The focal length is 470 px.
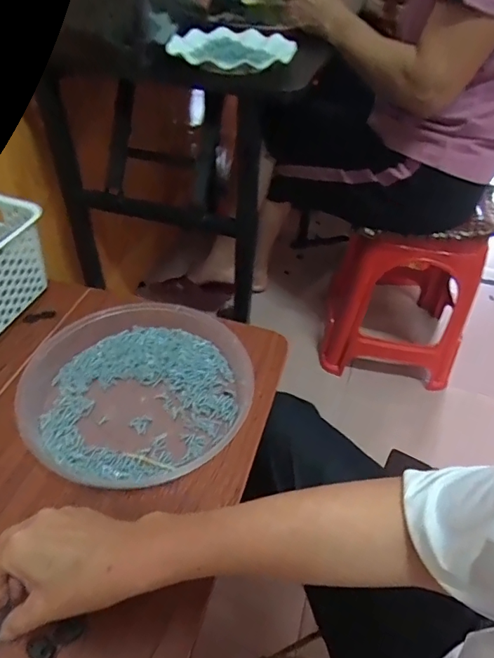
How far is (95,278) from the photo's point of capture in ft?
3.409

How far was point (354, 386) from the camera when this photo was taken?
1.249 meters

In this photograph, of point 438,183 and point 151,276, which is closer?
point 438,183

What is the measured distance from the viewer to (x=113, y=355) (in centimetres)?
54.3

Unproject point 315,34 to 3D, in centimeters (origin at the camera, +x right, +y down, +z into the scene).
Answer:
(12.5, -53.9, 85.2)

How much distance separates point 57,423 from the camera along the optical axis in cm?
47.9

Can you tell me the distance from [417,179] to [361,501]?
0.715 m

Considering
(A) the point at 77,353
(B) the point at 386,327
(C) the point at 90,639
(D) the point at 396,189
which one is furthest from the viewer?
(B) the point at 386,327

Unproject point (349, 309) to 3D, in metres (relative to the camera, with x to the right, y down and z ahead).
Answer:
(0.255, -0.048, 1.164)

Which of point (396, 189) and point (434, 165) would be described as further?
point (396, 189)

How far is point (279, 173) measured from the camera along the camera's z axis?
42.67 inches

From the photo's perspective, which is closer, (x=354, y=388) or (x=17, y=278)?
(x=17, y=278)

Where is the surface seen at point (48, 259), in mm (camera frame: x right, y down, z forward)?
(-432, -152, 1016)

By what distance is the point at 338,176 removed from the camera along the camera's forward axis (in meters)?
0.948

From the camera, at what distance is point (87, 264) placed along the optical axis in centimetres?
100.4

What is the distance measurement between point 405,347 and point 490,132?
52.3cm

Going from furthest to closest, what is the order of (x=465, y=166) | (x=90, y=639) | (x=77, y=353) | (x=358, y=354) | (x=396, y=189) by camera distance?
(x=358, y=354) > (x=396, y=189) > (x=465, y=166) > (x=77, y=353) > (x=90, y=639)

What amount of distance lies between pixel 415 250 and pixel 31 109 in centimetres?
78.2

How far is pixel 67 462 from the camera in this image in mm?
446

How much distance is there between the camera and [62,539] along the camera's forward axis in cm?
32.2

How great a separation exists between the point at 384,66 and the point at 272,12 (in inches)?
14.98

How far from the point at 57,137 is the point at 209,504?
72.2 cm

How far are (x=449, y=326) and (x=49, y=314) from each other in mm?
908
